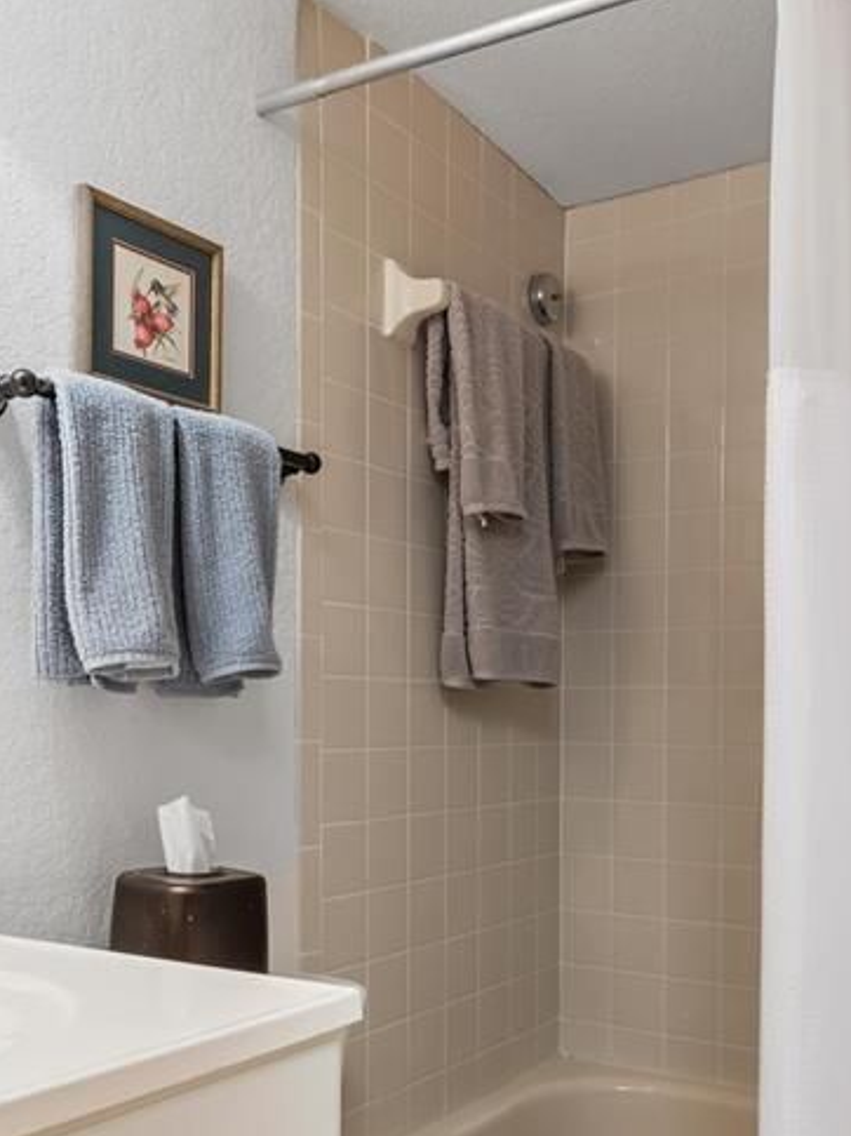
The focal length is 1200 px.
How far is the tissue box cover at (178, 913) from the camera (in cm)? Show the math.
Edge pixels: (111, 905), (269, 922)
Actual size ≈ 16.3 cm
Size in pixels = √((269 − 111)² + (922 − 905)²) = 159 px
Depth = focal length × actual size / size in pixels = 1200 × 16.3 / 159 = 123.0 cm
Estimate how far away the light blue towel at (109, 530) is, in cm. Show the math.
Edge pixels: (105, 381), (113, 686)
Actual size ≈ 29.9 cm
Size in pixels = √((113 − 105)² + (686 − 381)²) = 305 px
Depth = focal length × actual size / size in pixels = 1200 × 29.9 / 305 = 117.6 cm
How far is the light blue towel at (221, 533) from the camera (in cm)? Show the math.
Edge pixels: (228, 417), (228, 692)
Actual size ≈ 29.6 cm
Size in pixels = 692 − 417 = 275 px
Depth = focal length × actual size / size in pixels = 1200 × 29.6 / 275 = 129.2 cm
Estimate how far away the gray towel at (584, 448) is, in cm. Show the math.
Edge pixels: (577, 349), (584, 560)
Actual size ≈ 36.5 cm
Size in pixels = √((584 − 577)² + (560 − 349)²) = 211 px
Depth = focal length × actual size / size in pixels = 1200 × 36.5 / 211 = 207.6 cm
